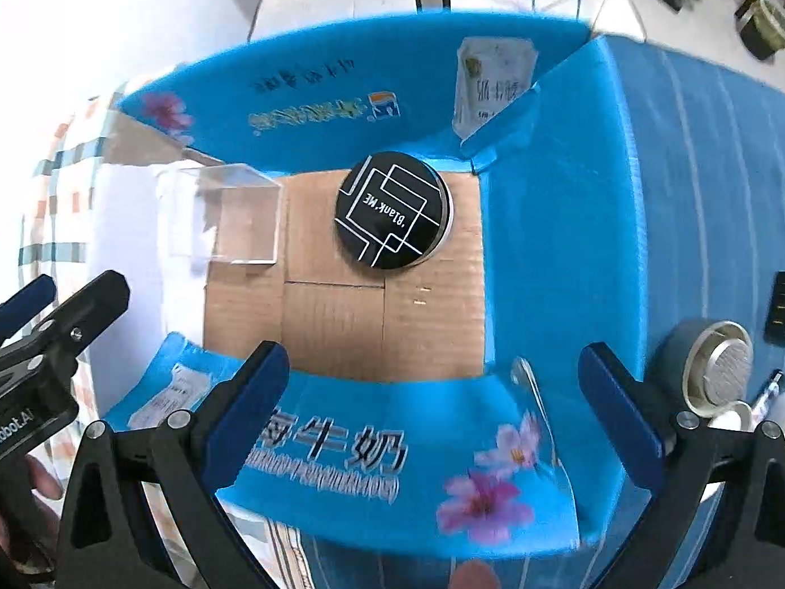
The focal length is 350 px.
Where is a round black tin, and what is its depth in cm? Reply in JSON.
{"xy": [393, 217], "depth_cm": 20.5}
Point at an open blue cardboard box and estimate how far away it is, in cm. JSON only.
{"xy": [632, 178], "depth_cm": 11.9}
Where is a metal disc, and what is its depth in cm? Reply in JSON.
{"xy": [711, 364], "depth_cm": 16.0}
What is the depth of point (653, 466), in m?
0.057
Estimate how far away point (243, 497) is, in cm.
13.0
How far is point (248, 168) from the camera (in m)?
0.240
